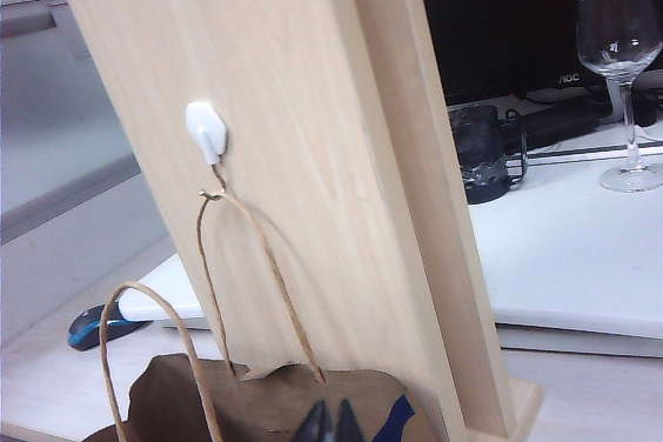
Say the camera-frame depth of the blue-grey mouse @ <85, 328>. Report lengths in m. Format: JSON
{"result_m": 0.667}
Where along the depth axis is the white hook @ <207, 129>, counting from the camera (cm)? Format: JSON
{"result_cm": 28.8}
